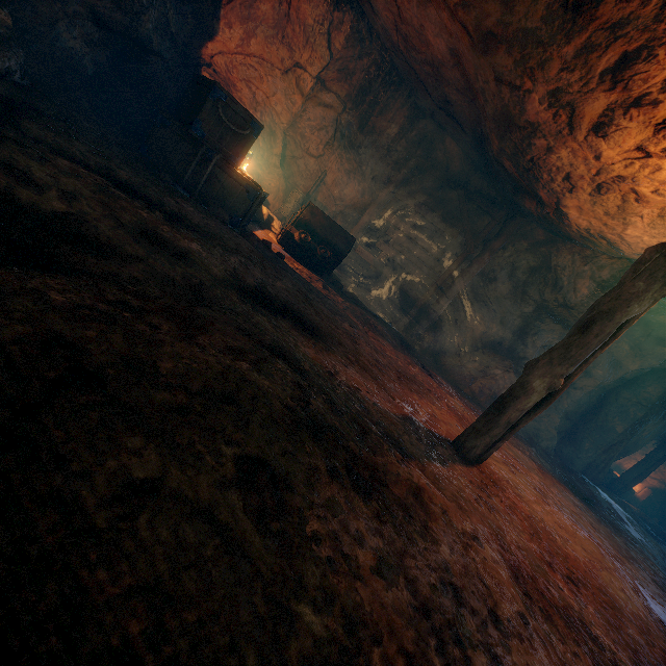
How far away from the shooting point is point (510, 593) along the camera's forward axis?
2.16 metres

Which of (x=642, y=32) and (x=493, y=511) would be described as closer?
(x=493, y=511)

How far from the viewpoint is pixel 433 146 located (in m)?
9.84

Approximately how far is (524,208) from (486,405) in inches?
200

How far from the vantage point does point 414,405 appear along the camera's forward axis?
4602 mm

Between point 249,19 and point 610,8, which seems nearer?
point 610,8

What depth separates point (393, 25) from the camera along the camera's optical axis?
23.4 feet

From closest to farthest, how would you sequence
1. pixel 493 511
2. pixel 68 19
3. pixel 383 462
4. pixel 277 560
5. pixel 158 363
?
pixel 277 560, pixel 158 363, pixel 383 462, pixel 493 511, pixel 68 19

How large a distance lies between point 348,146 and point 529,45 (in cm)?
692

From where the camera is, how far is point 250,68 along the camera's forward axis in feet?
27.9

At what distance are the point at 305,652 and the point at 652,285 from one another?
4.43 meters

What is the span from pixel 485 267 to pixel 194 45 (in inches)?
385

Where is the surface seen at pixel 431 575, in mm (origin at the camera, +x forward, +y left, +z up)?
(1713, -506, -1250)

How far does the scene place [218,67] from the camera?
8195 millimetres

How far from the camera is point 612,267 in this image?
321 inches

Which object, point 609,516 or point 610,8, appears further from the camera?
point 609,516

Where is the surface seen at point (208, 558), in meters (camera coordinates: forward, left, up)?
(1.06, 0.40, -0.72)

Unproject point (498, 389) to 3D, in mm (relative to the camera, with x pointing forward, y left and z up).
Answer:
(8945, -4459, -1523)

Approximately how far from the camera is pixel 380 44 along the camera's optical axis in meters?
8.14

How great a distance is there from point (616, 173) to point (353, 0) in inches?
259

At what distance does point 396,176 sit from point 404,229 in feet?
5.20

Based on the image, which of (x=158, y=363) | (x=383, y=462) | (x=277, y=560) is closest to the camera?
(x=277, y=560)

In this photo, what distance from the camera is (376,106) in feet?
31.0
